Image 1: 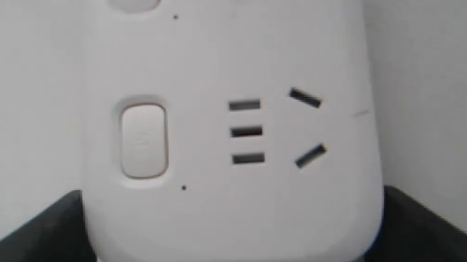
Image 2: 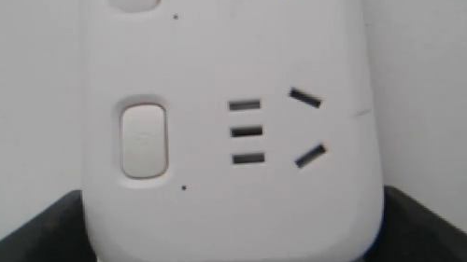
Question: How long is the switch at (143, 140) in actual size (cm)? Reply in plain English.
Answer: About 1.7 cm.

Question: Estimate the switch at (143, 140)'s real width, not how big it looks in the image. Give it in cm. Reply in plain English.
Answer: Maybe 1.1 cm.

